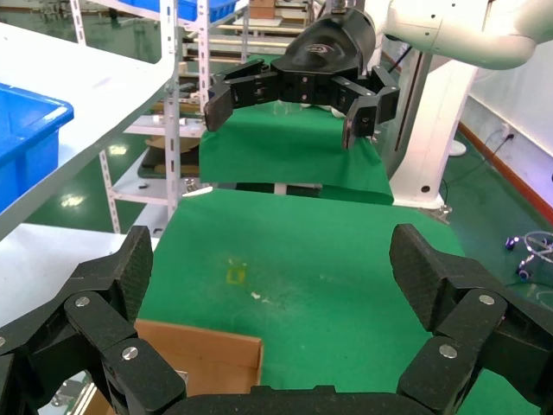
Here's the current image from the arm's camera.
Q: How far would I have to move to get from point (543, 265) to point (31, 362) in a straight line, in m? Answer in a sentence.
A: The Euclidean distance from point (543, 265) to point (31, 362) measures 2.651 m.
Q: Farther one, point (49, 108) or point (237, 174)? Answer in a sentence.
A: Of the pair point (49, 108) and point (237, 174), the one farther out is point (237, 174).
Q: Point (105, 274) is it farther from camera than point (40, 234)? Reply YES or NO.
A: NO
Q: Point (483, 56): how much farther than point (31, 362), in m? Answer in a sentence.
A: Behind point (31, 362), at a greater camera distance, sits point (483, 56), by 0.468 m.
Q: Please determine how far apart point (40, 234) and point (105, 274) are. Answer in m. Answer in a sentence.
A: The Euclidean distance from point (40, 234) to point (105, 274) measures 0.824 m.
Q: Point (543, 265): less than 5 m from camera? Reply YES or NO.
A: YES
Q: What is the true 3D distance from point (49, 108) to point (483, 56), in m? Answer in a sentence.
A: The segment joining point (49, 108) and point (483, 56) has a length of 0.565 m.
